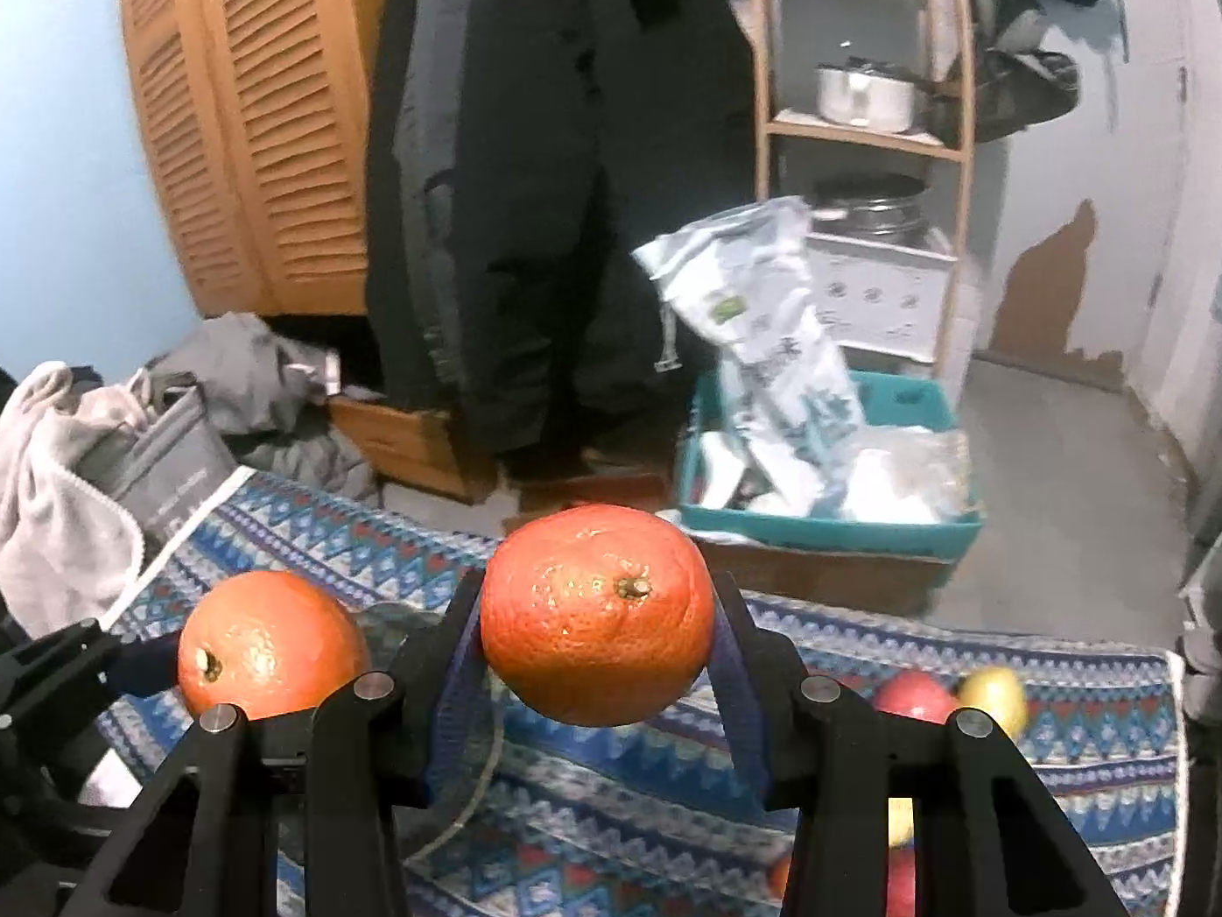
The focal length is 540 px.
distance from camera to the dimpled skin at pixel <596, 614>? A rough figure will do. 0.09 m
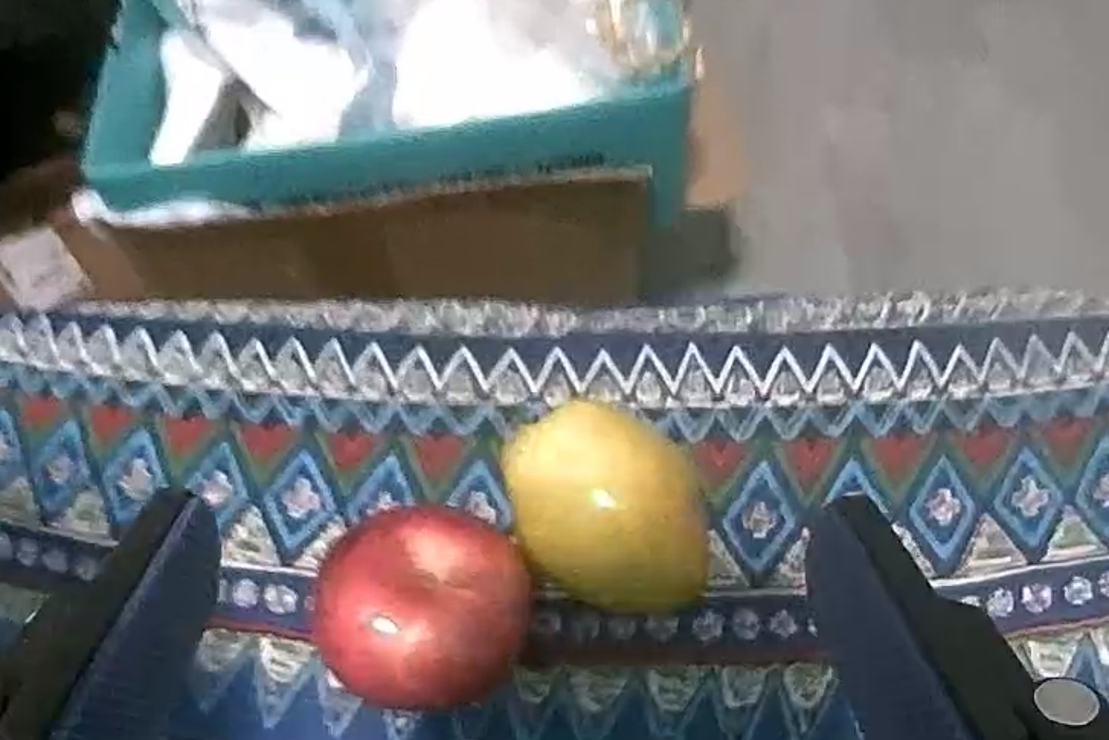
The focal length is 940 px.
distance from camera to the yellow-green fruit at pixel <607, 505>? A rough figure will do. 0.30 m
